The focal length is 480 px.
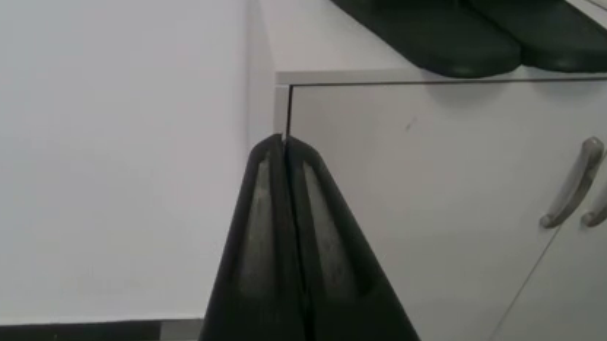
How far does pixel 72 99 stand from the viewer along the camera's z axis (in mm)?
636

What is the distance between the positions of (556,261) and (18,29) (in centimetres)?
69.6

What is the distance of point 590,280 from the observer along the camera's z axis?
0.559 m

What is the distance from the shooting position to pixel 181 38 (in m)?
0.612

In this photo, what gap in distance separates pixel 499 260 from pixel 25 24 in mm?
630

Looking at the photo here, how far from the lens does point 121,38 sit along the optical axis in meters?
0.600

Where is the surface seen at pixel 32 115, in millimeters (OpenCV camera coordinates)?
(-397, -80, 639)

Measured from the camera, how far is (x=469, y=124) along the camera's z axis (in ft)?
1.256

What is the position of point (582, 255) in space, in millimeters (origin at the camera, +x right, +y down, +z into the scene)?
(288, 89, 527)

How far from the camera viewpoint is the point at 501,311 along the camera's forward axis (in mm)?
574

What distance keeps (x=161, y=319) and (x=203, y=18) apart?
656 mm

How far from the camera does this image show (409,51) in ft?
1.127

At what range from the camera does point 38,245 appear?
78.6 centimetres

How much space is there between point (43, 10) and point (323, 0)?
0.377m

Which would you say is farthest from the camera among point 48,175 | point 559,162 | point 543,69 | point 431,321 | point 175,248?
point 175,248

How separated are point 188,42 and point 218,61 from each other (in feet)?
0.155

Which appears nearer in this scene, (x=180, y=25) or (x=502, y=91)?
(x=502, y=91)

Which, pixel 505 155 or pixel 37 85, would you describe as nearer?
pixel 505 155

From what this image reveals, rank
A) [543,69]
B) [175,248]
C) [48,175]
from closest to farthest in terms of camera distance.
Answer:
[543,69]
[48,175]
[175,248]

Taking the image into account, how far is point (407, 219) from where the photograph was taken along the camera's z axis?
44.0 centimetres

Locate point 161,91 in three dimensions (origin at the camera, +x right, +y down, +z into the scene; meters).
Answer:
(-0.206, -0.114, 0.650)

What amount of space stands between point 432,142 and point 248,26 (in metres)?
0.332

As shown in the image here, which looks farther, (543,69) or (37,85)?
(37,85)
